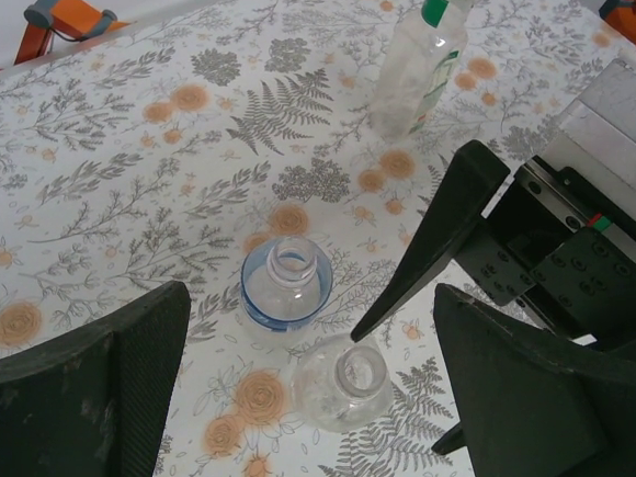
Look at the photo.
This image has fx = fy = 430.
the point at (129,293) depth = 15 inches
nearest pick (the matte tablecloth at (124,137), the blue-label bottle at (286,287)) = The blue-label bottle
foreground pick, the point at (619,19) vs the point at (21,191) = The point at (21,191)
the point at (326,70) depth (from camera) = 21 inches
real distance the green-label bottle at (415,71) to the matte tablecloth at (124,137) = 12 inches
